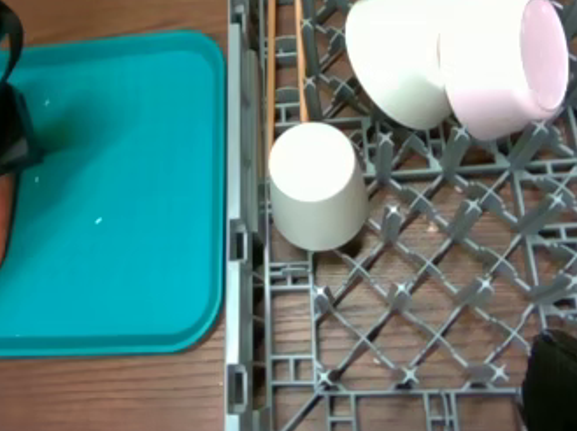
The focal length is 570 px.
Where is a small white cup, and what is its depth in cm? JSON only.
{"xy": [318, 190], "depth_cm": 36.3}
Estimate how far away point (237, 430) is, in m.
0.34
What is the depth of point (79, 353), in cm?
46.7
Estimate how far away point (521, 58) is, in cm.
37.3
